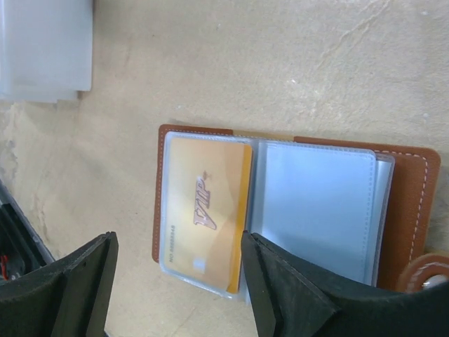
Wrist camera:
Which side would I find the gold VIP card at pixel (205, 178) on relative to my fingers, left or right? Tell me briefly.
The gold VIP card at pixel (205, 178)? right.
Along the gripper's forward direction, how far do the fingertips have left to the gold VIP card at pixel (205, 178)? Roughly is fine. Tell me briefly.
About 35mm.
